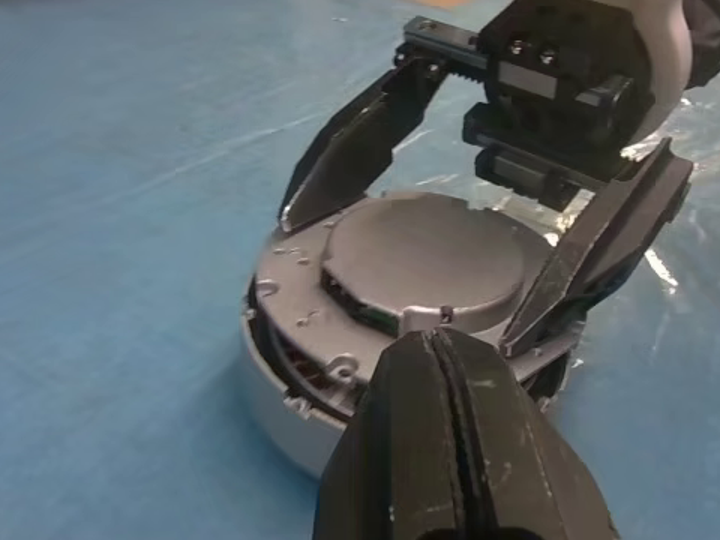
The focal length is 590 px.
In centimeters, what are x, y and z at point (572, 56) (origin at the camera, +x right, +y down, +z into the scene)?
(5.7, -5.7, 15.9)

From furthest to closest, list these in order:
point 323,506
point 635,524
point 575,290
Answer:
1. point 635,524
2. point 575,290
3. point 323,506

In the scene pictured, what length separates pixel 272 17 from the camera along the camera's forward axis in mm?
482

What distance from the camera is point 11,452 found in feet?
0.497

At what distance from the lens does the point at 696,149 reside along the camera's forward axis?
378 millimetres

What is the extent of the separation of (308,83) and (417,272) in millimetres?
265

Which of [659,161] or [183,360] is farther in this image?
[183,360]

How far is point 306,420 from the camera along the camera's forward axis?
0.134 meters

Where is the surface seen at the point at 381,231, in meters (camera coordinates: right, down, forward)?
(0.006, -0.010, 0.162)

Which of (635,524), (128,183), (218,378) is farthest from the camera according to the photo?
(128,183)

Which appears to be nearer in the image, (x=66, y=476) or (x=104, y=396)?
(x=66, y=476)

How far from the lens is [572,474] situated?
66 millimetres

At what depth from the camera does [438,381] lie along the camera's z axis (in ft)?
0.251

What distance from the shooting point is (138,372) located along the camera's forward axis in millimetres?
177

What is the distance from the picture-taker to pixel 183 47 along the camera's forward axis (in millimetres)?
402

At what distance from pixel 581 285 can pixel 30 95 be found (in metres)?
0.305

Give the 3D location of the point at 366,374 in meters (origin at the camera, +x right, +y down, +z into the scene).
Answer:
(0.002, 0.023, 0.131)

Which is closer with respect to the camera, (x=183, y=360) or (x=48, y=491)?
(x=48, y=491)

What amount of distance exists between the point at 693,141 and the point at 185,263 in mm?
339

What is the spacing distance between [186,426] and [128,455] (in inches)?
0.66

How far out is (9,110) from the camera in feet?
0.985

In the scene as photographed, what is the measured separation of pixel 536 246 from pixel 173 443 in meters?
0.113

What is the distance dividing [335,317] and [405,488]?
0.281 ft
